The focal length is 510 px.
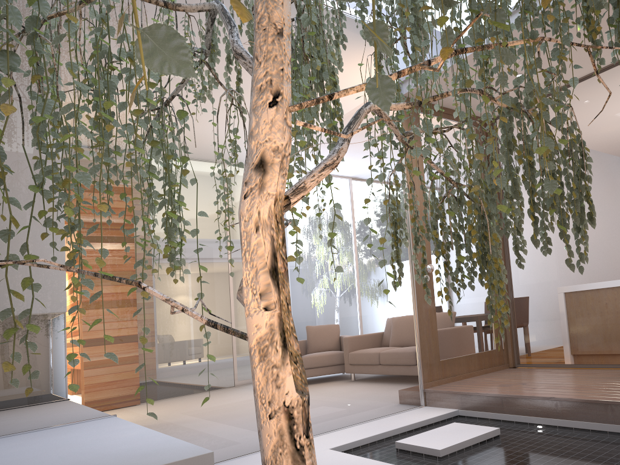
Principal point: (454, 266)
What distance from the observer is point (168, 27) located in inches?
17.2

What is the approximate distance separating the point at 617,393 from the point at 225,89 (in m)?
2.66

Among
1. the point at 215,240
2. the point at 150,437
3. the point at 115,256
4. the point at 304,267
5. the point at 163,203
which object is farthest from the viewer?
the point at 304,267

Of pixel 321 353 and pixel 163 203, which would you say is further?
pixel 321 353

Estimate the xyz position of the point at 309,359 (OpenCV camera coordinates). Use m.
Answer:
(-0.97, 0.63, 3.46)

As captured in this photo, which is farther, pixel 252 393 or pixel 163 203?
pixel 252 393

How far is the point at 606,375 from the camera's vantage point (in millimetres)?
3814

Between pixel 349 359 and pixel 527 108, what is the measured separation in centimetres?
260

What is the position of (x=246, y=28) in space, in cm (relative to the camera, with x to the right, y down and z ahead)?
(-143, -161, 343)

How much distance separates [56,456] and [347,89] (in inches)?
70.0

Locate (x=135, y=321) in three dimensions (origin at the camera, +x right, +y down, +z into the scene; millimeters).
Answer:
(-1734, 297, 2784)

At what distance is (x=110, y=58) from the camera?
1346 mm

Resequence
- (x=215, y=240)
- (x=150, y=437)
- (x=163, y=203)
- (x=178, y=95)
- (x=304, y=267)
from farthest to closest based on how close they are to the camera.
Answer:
(x=304, y=267) → (x=215, y=240) → (x=150, y=437) → (x=178, y=95) → (x=163, y=203)

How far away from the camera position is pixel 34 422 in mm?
2447

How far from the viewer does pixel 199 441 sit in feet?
9.62

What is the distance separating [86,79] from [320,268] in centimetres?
222

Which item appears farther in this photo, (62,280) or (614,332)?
(614,332)

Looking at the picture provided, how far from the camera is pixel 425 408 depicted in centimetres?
402

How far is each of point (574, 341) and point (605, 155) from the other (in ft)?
5.21

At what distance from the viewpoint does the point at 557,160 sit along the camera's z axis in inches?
54.9

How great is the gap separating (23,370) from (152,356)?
1658mm

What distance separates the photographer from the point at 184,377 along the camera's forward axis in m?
2.92

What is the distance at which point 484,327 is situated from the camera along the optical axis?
185 inches
